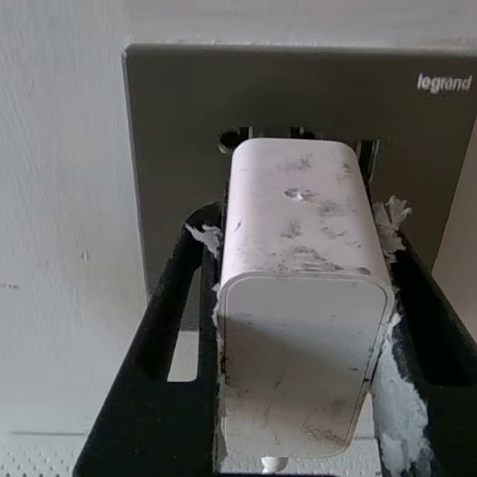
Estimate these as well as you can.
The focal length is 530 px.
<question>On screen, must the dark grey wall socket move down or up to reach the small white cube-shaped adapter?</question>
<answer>down</answer>
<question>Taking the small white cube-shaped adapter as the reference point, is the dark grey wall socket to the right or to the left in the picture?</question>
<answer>right</answer>
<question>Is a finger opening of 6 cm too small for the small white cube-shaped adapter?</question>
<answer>no</answer>
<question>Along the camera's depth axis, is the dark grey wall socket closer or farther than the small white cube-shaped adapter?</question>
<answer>farther</answer>
